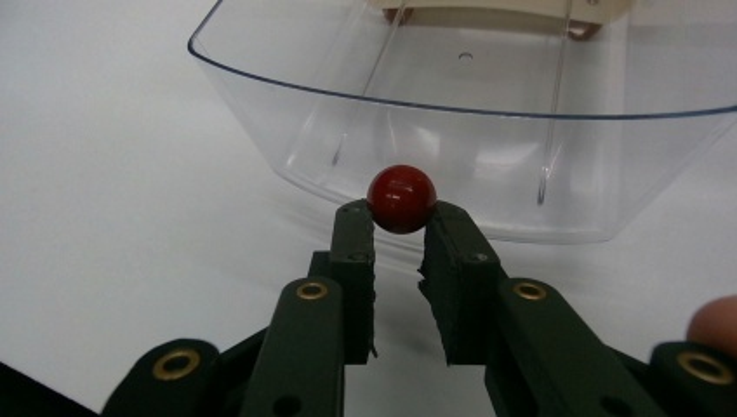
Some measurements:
### Let me know the depth of the spot at (682, 228). I need it in meters.
0.129 meters

### What's the as-the-crow-flies distance from the spot at (663, 18) to the red knob at (402, 198)? I need it in meters.
0.184 meters

### What's nearer the camera in this picture, the spot at (68, 266) or the spot at (532, 310)?
the spot at (532, 310)

